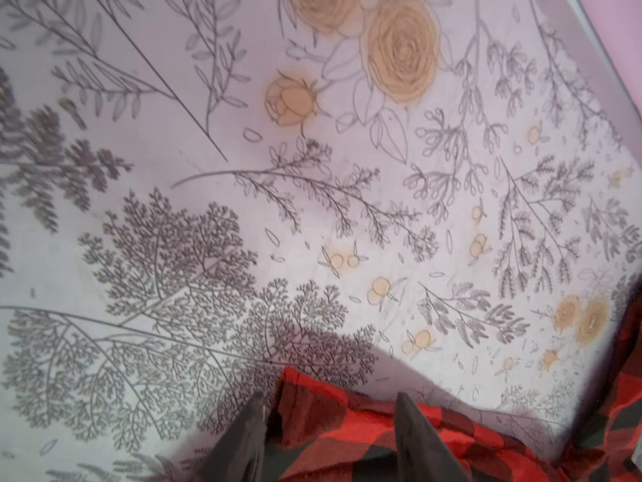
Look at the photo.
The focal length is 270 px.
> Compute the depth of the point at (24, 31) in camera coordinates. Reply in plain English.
It's 3.3 inches away.
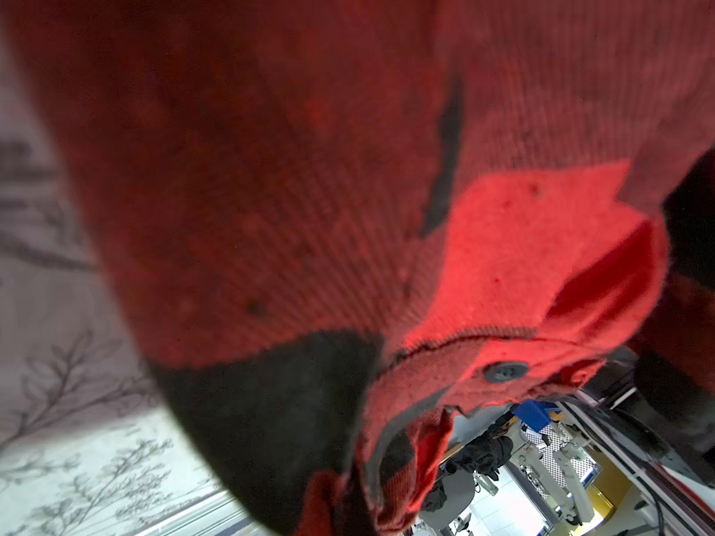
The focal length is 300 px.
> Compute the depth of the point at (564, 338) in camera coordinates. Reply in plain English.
It's 4.1 inches away.
